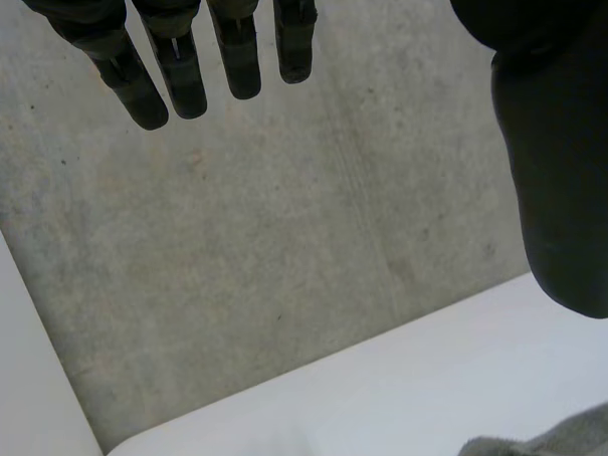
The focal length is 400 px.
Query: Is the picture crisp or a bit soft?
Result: A bit soft and grainy
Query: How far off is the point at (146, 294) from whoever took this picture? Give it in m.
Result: 0.660 m
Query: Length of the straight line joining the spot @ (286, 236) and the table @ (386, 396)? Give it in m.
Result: 0.300 m
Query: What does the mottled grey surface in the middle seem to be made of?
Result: It looks like concrete, with small dark specks and faint stains.
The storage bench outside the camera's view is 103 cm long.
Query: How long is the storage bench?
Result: The storage bench is 103 cm long.
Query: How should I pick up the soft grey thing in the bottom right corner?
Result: Pinch a fold of it gently and lift, since it looks soft and flexible.
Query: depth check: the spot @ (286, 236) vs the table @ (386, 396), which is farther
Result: the spot @ (286, 236)
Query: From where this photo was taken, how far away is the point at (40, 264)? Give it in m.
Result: 0.631 m
